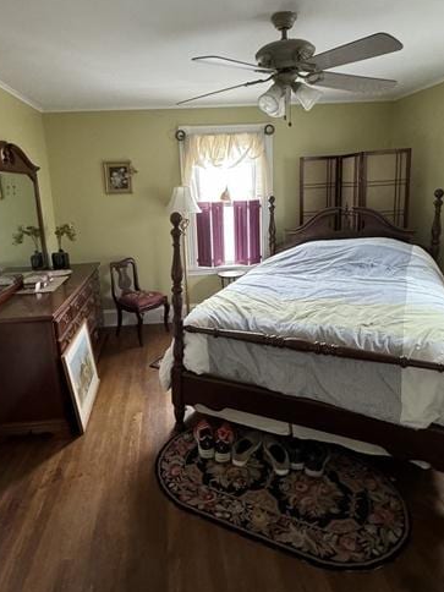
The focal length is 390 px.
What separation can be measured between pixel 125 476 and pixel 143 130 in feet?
10.9

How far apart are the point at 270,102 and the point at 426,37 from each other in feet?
3.96

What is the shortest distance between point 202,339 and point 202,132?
2.67 meters

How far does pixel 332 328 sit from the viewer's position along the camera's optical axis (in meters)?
2.14

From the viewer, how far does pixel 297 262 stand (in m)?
3.73

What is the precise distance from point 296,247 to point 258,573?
280 centimetres

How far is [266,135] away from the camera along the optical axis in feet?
13.6

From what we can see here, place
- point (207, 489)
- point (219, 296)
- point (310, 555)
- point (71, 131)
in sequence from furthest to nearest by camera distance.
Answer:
1. point (71, 131)
2. point (219, 296)
3. point (207, 489)
4. point (310, 555)

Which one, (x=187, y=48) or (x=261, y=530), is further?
(x=187, y=48)

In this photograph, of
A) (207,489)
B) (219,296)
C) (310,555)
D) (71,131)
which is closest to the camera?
(310,555)

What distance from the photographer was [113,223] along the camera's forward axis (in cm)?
422

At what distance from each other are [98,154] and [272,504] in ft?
11.7

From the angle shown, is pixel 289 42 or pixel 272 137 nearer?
pixel 289 42

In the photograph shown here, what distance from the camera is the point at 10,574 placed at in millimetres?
1745

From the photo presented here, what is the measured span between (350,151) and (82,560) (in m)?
4.30

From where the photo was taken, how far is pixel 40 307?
2.56 m

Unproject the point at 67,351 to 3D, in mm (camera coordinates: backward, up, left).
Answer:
(-2610, -362, 1051)

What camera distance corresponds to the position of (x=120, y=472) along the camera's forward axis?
2323mm

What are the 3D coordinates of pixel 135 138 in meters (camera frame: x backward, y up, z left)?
(-4.02, 1.71, 0.95)

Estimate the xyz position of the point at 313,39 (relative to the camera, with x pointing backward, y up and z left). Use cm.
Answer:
(-235, 162, -57)

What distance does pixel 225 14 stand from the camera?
1.91 meters

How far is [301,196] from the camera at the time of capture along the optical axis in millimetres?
4181

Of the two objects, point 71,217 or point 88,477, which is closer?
point 88,477
